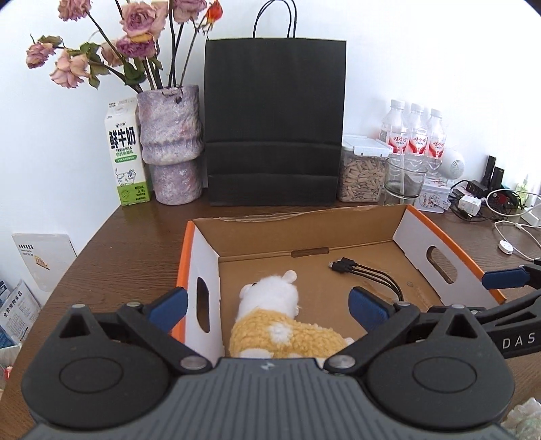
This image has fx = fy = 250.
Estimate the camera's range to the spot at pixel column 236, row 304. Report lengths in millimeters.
283 mm
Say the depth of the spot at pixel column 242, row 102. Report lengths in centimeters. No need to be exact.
41 cm
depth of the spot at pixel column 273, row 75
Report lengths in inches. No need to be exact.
15 in
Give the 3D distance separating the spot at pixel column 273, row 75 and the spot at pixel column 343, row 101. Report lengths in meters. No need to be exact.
0.13 m
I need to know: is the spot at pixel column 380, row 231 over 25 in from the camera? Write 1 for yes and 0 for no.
0
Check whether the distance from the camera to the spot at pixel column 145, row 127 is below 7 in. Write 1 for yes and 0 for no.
0
